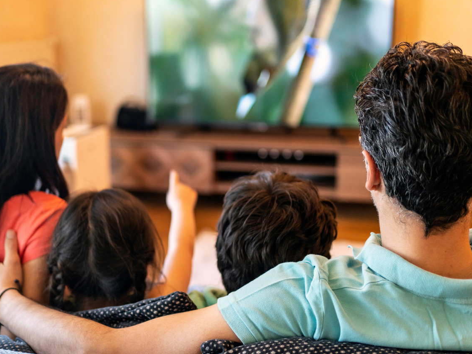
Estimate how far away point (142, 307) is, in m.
0.909
